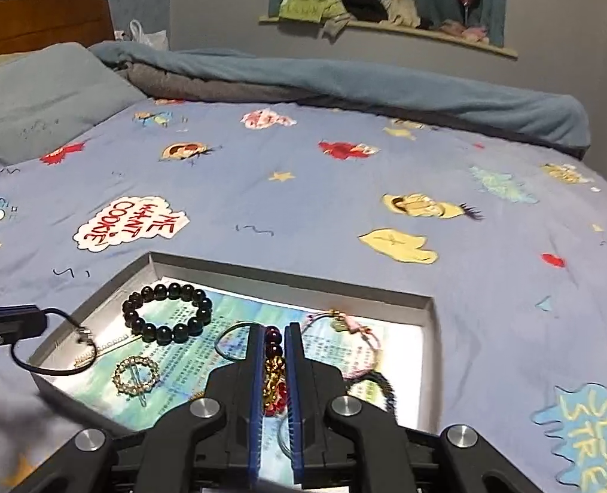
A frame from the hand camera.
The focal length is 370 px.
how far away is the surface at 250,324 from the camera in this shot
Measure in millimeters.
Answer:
324 millimetres.
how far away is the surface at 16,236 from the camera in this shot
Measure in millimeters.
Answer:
421 millimetres.
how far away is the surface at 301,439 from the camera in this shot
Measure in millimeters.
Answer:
70 millimetres.
